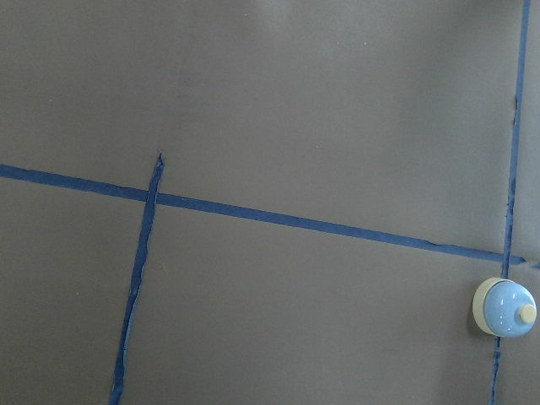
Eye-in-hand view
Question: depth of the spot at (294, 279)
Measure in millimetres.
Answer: 379

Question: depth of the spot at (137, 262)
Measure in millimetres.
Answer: 339

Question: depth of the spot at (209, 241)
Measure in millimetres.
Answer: 358

